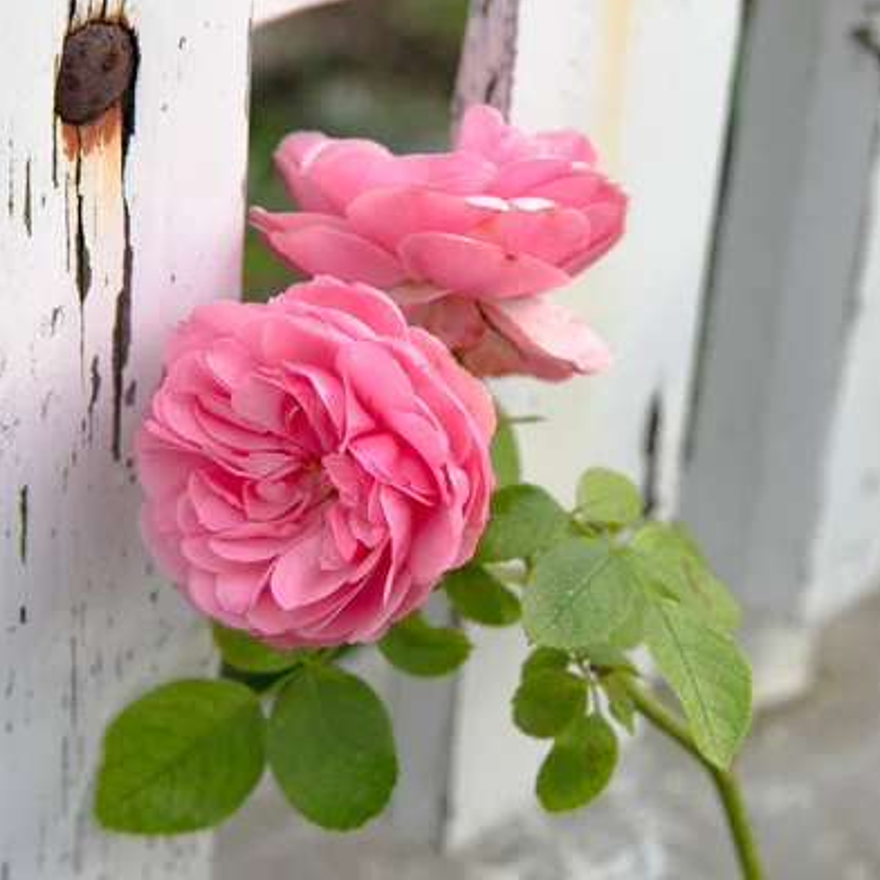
> Distance, the green leaf seen at [180, 757] to the rusty nail seen at [95, 70]? Give it in m. A rough figure will do. Format: JSON
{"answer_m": 0.15}
> the camera and the rusty nail less than 1 m apart? Format: JSON
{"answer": true}
> Taking depth into account, what's the distance between the pink flower cluster seen at [367, 378] and the rose petal seen at [477, 268]? Give it in m. A rough figure will do. Format: JSON
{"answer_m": 0.04}
> Need depth of the rose petal seen at [477, 268] from the camera. Give it in m. A rough figure will do. Format: JSON
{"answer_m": 0.55}
> Seen from the camera, which is farther off, the spot at pixel [216, 717] or the pink flower cluster seen at [367, 378]? Format: JSON
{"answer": "spot at pixel [216, 717]"}
> The spot at pixel [387, 400] and the pink rose seen at [459, 236]: distance? Give it in m. A rough figure will do. Format: JSON
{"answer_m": 0.04}
> Depth reading at the pink rose seen at [459, 236]? Give it in m. A rough figure will do. Format: JSON
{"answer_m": 0.55}
